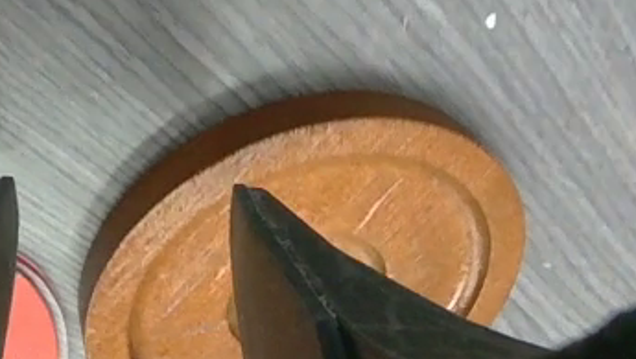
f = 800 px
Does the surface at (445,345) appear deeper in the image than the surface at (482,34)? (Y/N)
N

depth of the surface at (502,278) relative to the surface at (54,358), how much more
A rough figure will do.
About 3 cm

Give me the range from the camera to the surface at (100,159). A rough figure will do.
About 16 cm

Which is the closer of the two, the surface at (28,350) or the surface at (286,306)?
The surface at (286,306)

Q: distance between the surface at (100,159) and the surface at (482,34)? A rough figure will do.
About 9 cm

